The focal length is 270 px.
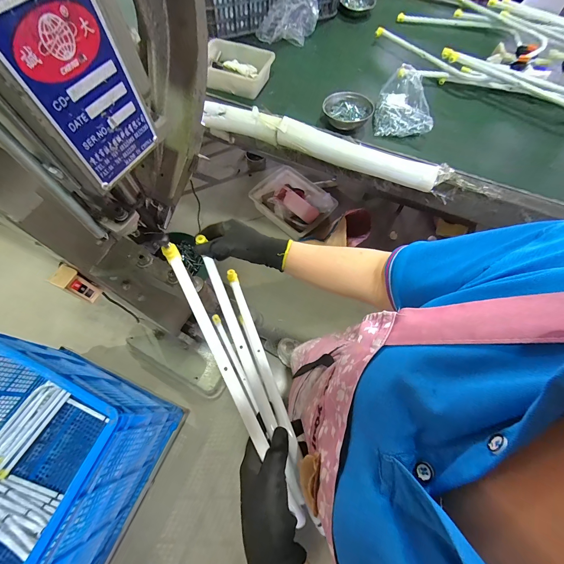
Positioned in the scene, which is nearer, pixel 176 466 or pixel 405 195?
pixel 405 195

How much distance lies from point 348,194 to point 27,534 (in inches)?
87.95

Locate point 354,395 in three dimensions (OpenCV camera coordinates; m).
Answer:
(0.061, 0.096, 0.227)

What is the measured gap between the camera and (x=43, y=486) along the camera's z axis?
42.21 inches

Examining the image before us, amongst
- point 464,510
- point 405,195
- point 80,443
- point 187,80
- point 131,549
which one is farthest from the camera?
point 80,443

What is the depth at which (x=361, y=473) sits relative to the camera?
0.199 meters

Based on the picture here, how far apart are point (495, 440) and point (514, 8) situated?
1.738 meters

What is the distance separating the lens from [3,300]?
147.2cm

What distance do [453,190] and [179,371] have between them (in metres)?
1.308

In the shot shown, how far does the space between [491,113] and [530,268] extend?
3.566ft

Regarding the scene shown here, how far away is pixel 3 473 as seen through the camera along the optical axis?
1049 mm

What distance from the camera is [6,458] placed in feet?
3.494

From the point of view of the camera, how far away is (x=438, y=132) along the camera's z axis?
0.881 meters

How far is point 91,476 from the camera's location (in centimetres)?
73.0

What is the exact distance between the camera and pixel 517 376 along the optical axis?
0.162 meters

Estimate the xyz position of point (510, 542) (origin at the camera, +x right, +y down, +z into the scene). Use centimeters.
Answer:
(11.8, 13.5, 14.0)

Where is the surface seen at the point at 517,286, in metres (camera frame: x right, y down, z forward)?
(0.165, 0.003, 0.189)

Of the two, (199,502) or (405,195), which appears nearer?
(405,195)

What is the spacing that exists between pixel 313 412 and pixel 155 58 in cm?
39.6

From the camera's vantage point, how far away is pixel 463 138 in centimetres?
89.0

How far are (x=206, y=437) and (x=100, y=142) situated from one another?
1.430m

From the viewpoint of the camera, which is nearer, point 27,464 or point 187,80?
point 187,80

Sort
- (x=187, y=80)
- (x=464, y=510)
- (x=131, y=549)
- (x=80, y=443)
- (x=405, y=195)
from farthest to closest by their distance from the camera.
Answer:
1. (x=80, y=443)
2. (x=131, y=549)
3. (x=405, y=195)
4. (x=187, y=80)
5. (x=464, y=510)
